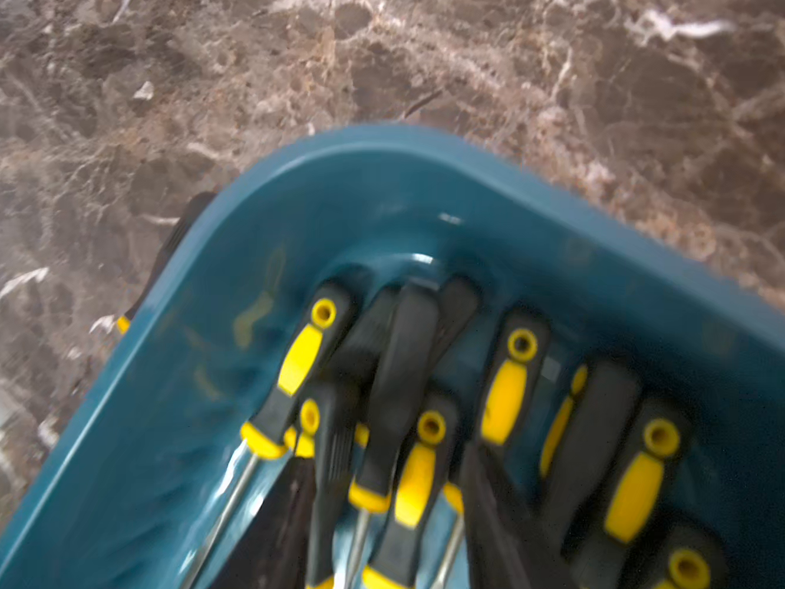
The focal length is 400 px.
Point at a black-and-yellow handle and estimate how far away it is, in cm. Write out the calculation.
Pixel: (331, 309)
Endpoints: (255, 454), (344, 289)
Size in the image = sqrt((344 - 255)**2 + (454 - 289)**2) = 187 px
Real size ~ 6.1 cm
Distance = focal length * real size / size in the image = 400 * 6.1 / 187 = 13.0 cm
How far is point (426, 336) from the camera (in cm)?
11.8
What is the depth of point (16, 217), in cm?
19.4
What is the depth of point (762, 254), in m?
0.123
